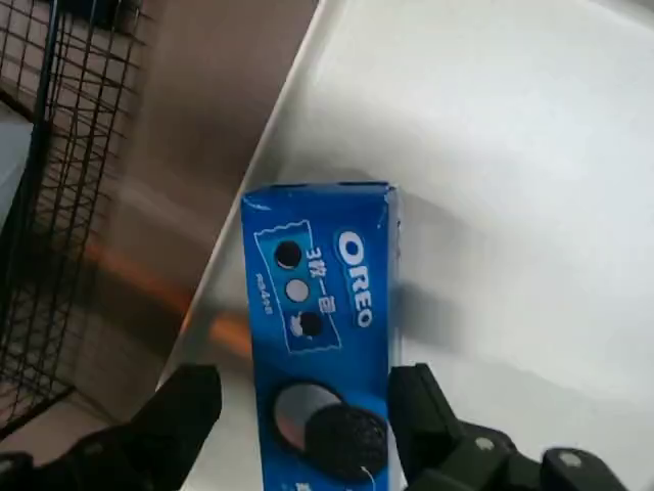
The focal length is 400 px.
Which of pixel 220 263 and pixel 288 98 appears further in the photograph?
pixel 220 263

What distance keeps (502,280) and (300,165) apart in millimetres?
117

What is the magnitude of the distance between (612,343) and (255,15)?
9.37 inches

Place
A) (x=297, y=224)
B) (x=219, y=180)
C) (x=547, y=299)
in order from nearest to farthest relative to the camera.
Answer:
1. (x=297, y=224)
2. (x=547, y=299)
3. (x=219, y=180)

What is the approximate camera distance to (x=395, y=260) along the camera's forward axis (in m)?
0.182

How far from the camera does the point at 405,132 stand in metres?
0.190

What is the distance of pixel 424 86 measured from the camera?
0.602 ft

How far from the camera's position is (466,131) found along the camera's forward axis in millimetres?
184

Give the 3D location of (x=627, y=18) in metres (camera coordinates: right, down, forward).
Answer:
(0.122, -0.095, 0.161)

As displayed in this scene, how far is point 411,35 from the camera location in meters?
0.180

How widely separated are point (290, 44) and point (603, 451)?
264mm

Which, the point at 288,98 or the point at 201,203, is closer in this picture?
the point at 288,98

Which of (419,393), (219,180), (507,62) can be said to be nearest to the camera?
(419,393)

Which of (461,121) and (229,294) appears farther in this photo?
(229,294)

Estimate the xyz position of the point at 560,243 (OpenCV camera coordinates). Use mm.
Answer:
(110, -3, 187)

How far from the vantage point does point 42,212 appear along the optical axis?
24.4 centimetres

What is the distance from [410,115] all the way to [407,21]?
0.134ft

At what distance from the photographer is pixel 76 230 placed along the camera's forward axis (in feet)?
0.799

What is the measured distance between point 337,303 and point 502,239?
92mm

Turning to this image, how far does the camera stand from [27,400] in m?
0.282

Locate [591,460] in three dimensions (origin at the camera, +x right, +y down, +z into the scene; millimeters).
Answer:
(57, 46, 86)

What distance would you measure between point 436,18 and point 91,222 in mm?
222

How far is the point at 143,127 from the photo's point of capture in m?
0.219
